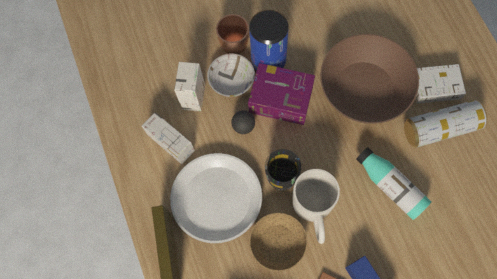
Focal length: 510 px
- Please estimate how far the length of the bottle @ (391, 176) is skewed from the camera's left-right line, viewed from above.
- ~47 deg
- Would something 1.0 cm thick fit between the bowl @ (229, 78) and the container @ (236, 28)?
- No
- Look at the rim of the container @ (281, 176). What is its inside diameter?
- ~5.2 cm
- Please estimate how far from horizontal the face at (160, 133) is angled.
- ~0 deg
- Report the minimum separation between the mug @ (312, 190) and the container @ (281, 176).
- ~0.3 cm
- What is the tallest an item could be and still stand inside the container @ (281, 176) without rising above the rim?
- ~5.8 cm
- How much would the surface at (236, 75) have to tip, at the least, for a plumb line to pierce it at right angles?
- ~0 deg
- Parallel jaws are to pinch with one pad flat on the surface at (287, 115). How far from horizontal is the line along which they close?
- ~0 deg
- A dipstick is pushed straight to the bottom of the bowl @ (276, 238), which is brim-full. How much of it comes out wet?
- ~3.0 cm
